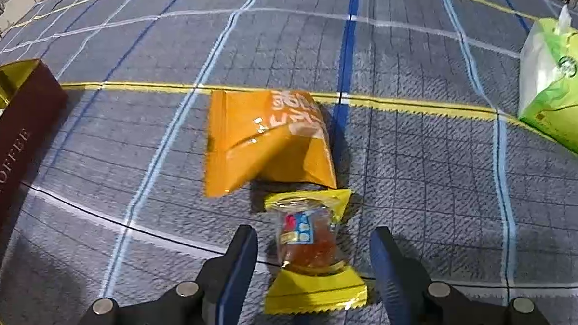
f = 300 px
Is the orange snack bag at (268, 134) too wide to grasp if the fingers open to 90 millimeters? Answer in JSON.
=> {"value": false}
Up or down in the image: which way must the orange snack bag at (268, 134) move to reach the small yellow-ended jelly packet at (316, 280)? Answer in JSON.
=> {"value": "down"}
